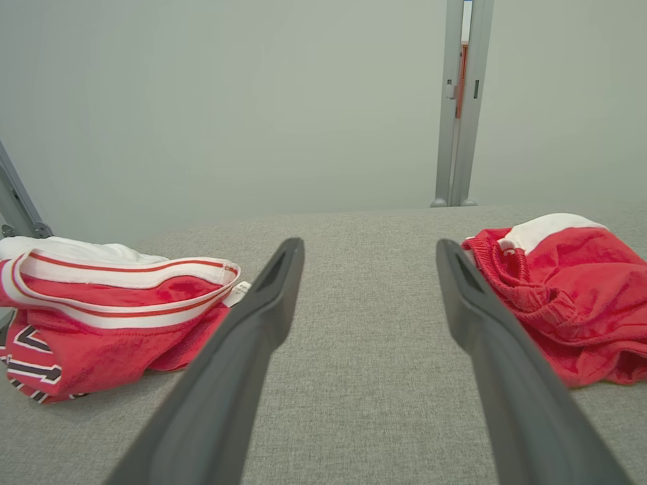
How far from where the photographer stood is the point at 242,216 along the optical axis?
2.649ft

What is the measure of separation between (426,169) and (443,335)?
20.97 inches

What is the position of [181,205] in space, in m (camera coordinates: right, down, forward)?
(-0.331, -0.088, 0.808)

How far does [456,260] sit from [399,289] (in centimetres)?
20.9

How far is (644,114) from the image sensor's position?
1.913ft

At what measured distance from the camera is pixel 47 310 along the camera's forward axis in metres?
0.264

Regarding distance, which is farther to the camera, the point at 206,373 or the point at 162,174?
the point at 162,174

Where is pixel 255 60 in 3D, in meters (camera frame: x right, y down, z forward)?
(-0.128, -0.349, 0.629)

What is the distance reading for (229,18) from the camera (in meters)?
0.596

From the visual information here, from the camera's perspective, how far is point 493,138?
2.125ft

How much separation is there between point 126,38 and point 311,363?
2.321 feet

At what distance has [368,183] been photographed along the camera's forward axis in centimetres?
73.6

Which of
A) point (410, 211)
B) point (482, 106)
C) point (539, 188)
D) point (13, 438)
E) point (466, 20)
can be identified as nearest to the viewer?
point (13, 438)

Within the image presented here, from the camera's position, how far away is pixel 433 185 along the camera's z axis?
0.725 meters

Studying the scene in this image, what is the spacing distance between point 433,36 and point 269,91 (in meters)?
0.332

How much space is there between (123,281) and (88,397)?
0.086 m

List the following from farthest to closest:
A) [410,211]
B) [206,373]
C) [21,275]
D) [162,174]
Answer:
[162,174] → [410,211] → [21,275] → [206,373]

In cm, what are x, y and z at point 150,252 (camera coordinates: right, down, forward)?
(-21.5, 1.3, 43.5)

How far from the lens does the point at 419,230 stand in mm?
387

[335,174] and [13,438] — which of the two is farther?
[335,174]

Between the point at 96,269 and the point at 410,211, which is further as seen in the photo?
the point at 410,211

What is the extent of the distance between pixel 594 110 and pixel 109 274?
83.9cm

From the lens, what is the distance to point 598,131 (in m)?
0.611
